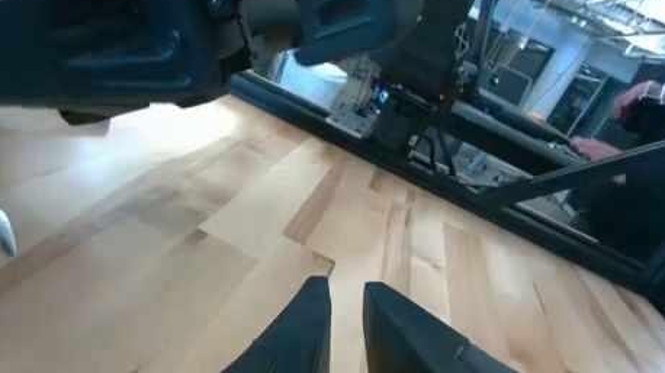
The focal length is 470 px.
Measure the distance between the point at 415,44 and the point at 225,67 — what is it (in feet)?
1.328

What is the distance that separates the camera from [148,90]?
14.0 centimetres

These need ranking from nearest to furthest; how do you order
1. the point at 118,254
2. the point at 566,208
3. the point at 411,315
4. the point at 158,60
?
the point at 411,315 < the point at 158,60 < the point at 118,254 < the point at 566,208

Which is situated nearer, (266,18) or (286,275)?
(266,18)

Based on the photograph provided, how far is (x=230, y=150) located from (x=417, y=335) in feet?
1.201

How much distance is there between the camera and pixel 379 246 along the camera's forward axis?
379 millimetres

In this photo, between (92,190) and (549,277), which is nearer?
(92,190)

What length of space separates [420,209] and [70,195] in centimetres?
34.5

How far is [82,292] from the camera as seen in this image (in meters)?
0.196

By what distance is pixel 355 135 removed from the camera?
1.905 ft

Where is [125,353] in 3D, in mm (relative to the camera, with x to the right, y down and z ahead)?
(-83, 66, 178)

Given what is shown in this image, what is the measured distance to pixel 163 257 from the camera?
0.244 meters

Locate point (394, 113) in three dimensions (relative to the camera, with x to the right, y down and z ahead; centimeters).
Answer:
(7.3, -8.6, 58.0)

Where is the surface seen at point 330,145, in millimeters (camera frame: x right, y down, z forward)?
(-4, -48, 576)

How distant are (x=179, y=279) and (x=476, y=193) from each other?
1.388 ft

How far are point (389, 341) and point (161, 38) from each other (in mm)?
113

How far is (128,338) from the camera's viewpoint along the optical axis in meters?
0.185

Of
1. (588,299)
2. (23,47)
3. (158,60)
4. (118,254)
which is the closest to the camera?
(23,47)

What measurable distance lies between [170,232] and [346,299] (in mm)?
112

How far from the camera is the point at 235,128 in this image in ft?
1.585

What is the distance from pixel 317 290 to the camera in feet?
0.326

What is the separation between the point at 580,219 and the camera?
0.641 m

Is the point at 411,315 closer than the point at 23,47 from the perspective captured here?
Yes
